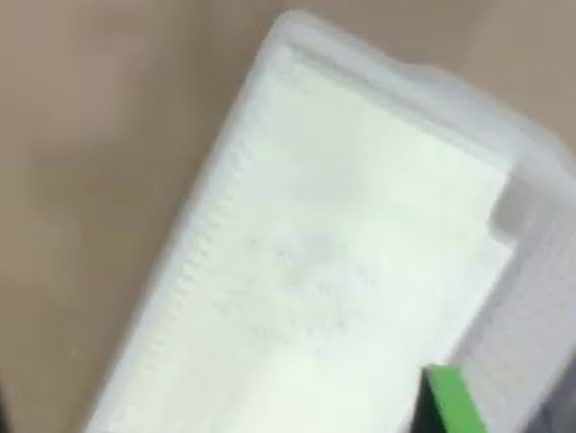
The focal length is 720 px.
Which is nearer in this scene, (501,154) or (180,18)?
(180,18)

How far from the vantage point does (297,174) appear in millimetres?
377

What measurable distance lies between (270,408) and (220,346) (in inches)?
2.08

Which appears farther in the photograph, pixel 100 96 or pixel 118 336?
pixel 118 336

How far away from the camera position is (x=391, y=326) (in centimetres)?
42.0

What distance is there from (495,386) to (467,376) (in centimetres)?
2.8

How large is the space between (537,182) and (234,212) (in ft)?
0.579

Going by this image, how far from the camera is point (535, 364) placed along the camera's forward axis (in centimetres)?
37.6

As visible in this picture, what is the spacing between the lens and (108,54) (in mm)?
346

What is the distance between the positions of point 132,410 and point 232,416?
5.9 centimetres

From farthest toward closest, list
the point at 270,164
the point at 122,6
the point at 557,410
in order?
1. the point at 557,410
2. the point at 270,164
3. the point at 122,6

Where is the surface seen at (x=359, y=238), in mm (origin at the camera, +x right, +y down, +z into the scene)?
(39, 12, 397)

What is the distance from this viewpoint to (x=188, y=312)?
0.392 m

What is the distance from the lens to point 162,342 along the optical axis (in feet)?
1.296

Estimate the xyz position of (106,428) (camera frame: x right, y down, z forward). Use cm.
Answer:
(-10.6, 12.3, 40.3)

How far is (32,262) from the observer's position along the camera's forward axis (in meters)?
0.371

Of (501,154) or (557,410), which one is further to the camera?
(557,410)

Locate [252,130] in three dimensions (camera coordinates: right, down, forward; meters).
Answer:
(-0.018, -0.043, 0.361)

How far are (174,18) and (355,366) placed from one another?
0.733 ft

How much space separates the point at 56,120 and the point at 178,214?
0.080 m

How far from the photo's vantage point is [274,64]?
353 millimetres

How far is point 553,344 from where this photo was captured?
368mm

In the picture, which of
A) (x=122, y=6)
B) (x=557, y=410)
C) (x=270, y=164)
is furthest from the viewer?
(x=557, y=410)
